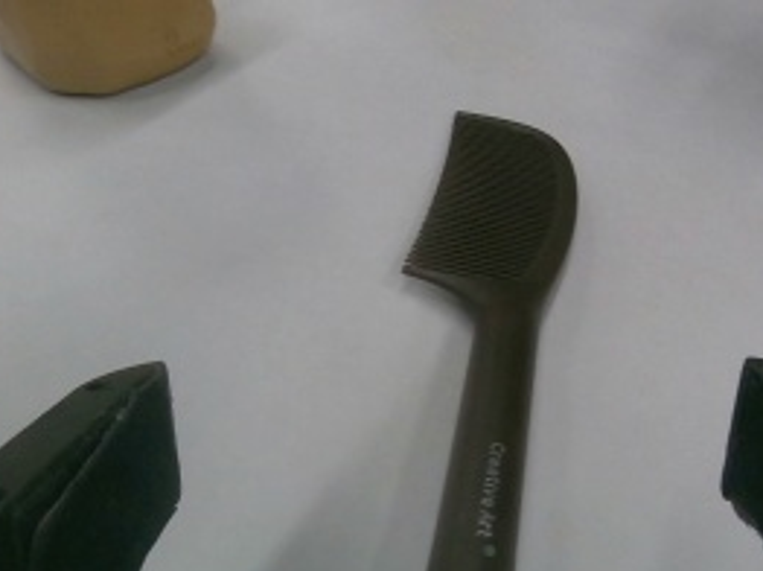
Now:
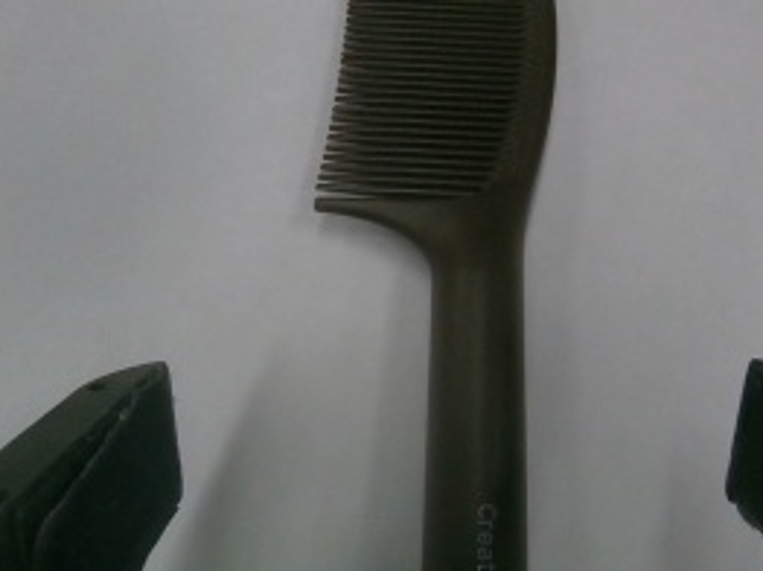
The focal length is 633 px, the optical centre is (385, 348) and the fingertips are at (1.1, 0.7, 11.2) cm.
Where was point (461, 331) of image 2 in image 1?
[491, 356]
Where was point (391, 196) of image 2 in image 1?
[454, 272]
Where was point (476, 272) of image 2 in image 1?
[504, 323]
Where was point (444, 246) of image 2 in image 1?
[485, 307]
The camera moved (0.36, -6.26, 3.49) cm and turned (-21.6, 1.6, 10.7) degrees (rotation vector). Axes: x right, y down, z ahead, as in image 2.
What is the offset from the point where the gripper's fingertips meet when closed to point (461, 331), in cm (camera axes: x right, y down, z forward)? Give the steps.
Match in image 1: (491, 356)
Lens distortion: small
Corrected for the turn = (491, 356) rotated by (21.6, -1.6, -10.7) degrees = (456, 88)
Disparity in y = 88 − 331 = -243 px
Pixels from centre = 88 − 348 = -260 px
Depth = (focal length × move down − pixels from centre × move ahead) / disparity = (633 × (-6.26) − (-260) × 3.49) / (-243) = (-3962.58 − (-907.4)) / (-243) = -3055.18 / (-243) = 12.6 cm
Right of the camera = (x − centre x) × depth / focal length = (461 − 385) × 12.6 / 633 = 1.5 cm
Down from the camera = (y − centre y) × depth / focal length = (331 − 348) × 12.6 / 633 = -0.3 cm
From the fingertips = (right, down, depth) − fingertips = (1.5, -0.3, 12.6) − (1.1, 0.7, 11.2) = (0.4, -1.0, 1.4) cm
Between the fingers? no
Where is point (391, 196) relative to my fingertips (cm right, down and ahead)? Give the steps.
Match in image 1: (454, 272)
Lens distortion: small
Corrected for the turn = (454, 272) rotated by (21.6, -1.6, -10.7) degrees = (402, -5)
Disparity in y = -5 − 196 = -201 px
Pixels from centre = -5 − 348 = -353 px
Depth = (focal length × move down − pixels from centre × move ahead) / disparity = (633 × (-6.26) − (-353) × 3.49) / (-201) = (-3962.58 − (-1231.97)) / (-201) = -2730.61 / (-201) = 13.6 cm
Right of the camera = (x − centre x) × depth / focal length = (391 − 385) × 13.6 / 633 = 0.1 cm
Down from the camera = (y − centre y) × depth / focal length = (196 − 348) × 13.6 / 633 = -3.3 cm
From the fingertips = (right, down, depth) − fingertips = (0.1, -3.3, 13.6) − (1.1, 0.7, 11.2) = (-1.0, -4.0, 2.4) cm
Between the fingers? no
